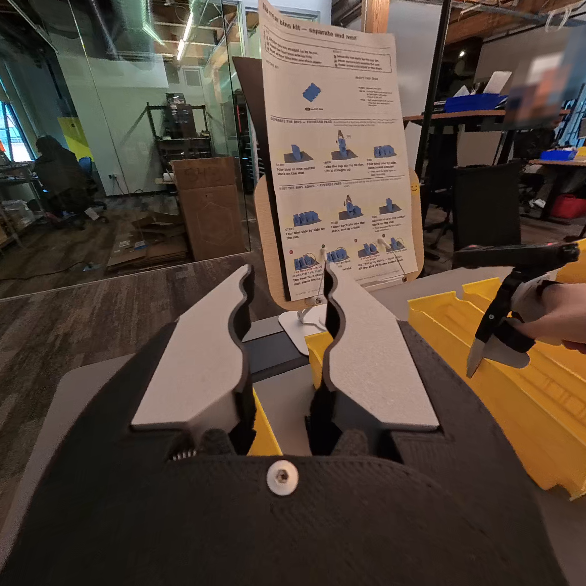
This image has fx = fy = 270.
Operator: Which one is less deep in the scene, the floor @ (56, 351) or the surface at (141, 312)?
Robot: the floor @ (56, 351)
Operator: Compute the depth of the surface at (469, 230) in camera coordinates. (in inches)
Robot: approximately 41.5 inches
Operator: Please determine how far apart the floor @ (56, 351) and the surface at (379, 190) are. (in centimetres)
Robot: approximately 207.3 centimetres
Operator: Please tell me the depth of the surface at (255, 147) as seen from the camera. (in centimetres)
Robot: approximately 366.1 centimetres
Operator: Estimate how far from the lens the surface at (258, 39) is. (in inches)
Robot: approximately 154.9 inches
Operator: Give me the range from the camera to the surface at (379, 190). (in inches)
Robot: approximately 19.8 inches
